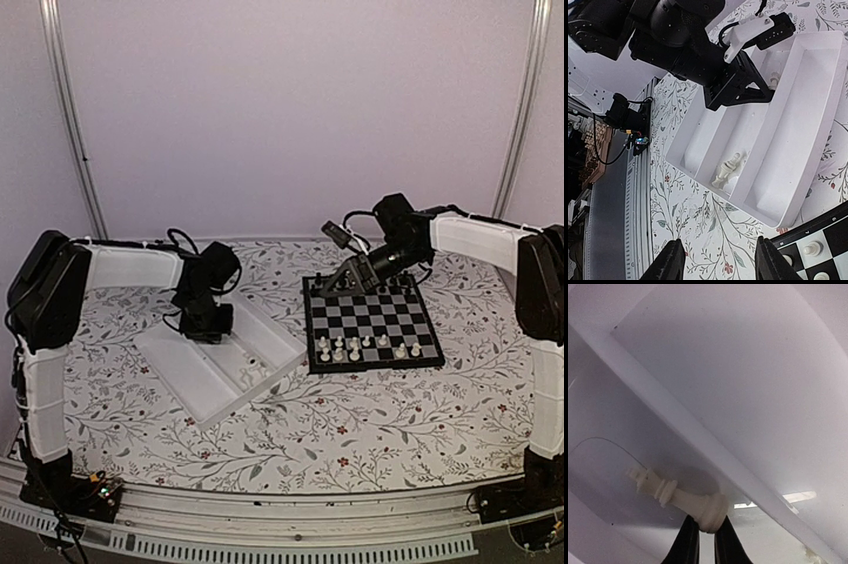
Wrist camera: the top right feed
**How far must the jaws travel forward to reach the level of the tray at (795, 117)?**
It's 19.6cm.

**How much do the fingers need to go left or right to get in line with the tray at (795, 117)?**
10.8cm right to line up with the tray at (795, 117).

